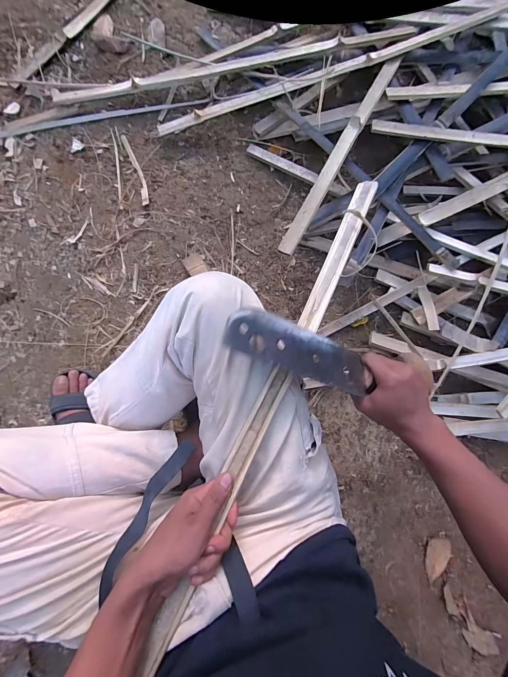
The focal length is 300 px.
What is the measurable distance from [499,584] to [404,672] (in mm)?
174

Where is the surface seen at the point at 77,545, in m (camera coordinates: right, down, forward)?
(-0.210, 0.247, 0.352)

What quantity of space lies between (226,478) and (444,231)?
767mm

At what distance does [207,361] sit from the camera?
379mm

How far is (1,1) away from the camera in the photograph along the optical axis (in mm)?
750

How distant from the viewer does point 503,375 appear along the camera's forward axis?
674 mm

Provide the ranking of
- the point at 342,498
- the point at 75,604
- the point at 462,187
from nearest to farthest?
the point at 75,604 < the point at 342,498 < the point at 462,187

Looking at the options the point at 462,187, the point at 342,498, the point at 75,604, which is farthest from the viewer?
the point at 462,187

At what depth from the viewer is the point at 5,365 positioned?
2.093ft

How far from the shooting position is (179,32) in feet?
2.585

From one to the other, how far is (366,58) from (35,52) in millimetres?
812

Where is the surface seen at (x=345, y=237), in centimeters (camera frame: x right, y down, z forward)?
(13.6, -15.0, 44.0)

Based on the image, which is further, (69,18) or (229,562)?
(69,18)

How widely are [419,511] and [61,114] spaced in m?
1.270

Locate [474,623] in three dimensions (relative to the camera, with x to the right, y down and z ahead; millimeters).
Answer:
(481, 620, 645)

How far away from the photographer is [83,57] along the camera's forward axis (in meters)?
0.752

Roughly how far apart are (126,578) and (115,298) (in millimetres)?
545

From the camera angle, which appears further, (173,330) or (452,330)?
(452,330)

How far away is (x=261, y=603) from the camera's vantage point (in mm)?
315

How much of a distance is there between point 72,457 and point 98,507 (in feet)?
0.237

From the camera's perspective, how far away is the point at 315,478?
1.329 ft

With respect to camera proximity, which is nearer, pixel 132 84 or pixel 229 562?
pixel 229 562

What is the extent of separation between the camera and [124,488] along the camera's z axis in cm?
41.9
